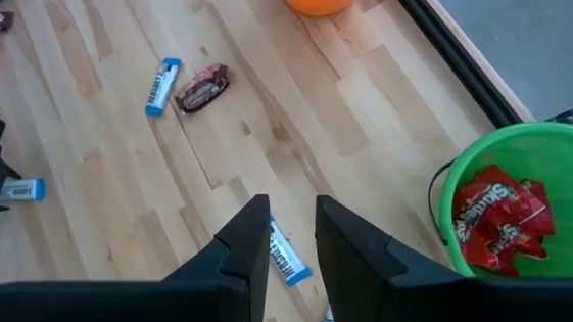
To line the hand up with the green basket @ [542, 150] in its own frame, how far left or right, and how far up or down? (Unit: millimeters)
251 to the right, then 48 down
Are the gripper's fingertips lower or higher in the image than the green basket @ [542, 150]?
lower
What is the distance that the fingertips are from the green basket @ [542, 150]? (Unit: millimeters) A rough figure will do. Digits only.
323
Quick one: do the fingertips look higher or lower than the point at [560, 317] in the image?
higher
